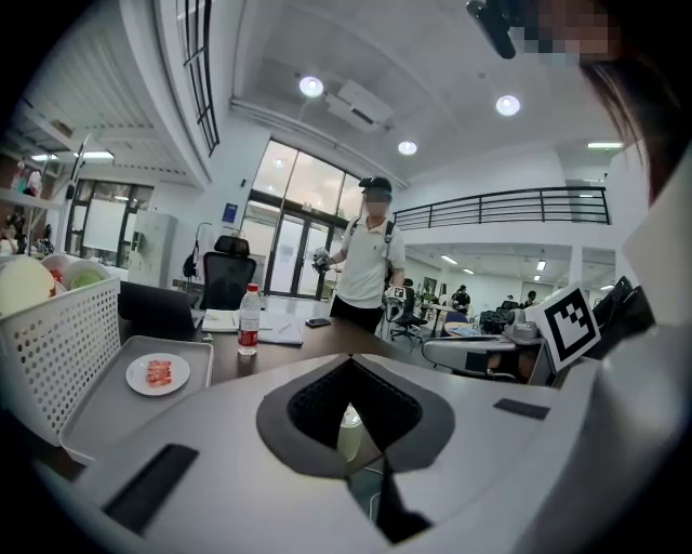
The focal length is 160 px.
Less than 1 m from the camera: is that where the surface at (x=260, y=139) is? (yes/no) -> No
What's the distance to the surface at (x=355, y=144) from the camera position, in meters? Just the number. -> 4.01
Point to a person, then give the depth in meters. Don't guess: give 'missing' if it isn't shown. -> (x=368, y=271), 1.02 m
